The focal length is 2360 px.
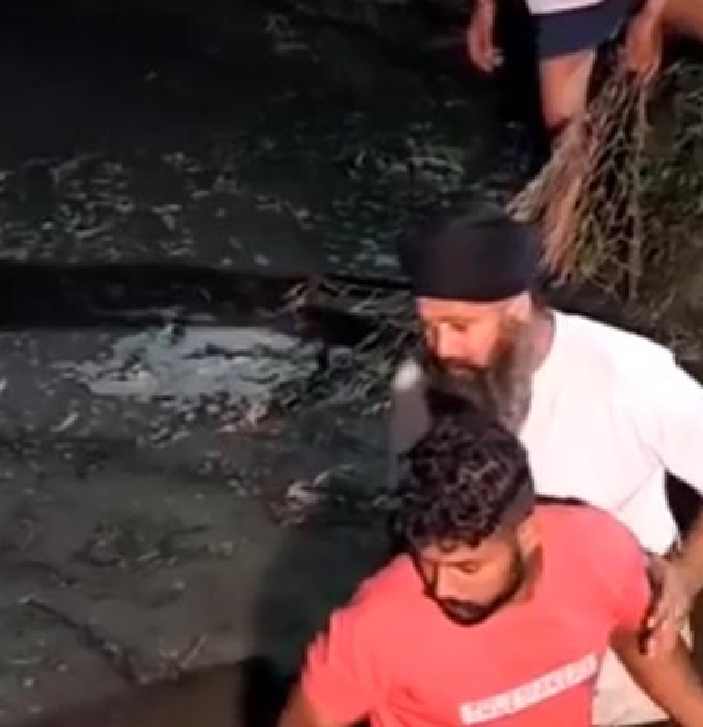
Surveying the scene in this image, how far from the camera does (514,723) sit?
3944mm

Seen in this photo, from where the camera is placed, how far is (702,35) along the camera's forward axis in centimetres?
630

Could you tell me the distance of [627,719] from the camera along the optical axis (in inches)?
179

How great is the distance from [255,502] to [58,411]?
738mm

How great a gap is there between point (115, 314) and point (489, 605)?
3013mm

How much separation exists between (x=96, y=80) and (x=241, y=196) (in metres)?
1.33

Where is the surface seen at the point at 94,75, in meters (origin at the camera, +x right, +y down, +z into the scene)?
(-0.93, -1.05, 8.55)

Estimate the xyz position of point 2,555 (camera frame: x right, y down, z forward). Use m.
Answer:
(-0.79, 0.43, 5.33)

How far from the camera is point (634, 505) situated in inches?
165

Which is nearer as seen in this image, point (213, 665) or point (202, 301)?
point (213, 665)

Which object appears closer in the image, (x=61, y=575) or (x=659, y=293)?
(x=61, y=575)

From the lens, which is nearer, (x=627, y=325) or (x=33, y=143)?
(x=627, y=325)

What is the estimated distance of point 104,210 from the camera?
289 inches

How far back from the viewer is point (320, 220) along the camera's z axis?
7.23 m

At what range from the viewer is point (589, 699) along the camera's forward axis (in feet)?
13.5

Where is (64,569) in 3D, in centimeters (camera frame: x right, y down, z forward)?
(-64, 46, 526)

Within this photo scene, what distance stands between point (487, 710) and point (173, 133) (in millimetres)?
4370

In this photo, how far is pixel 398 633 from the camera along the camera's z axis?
380 centimetres

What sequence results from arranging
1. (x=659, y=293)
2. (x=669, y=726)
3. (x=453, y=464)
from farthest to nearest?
1. (x=659, y=293)
2. (x=669, y=726)
3. (x=453, y=464)

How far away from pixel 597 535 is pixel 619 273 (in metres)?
2.77

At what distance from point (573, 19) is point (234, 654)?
2128mm

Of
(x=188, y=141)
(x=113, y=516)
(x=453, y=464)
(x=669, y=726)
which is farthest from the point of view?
(x=188, y=141)

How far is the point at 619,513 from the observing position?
13.7 ft
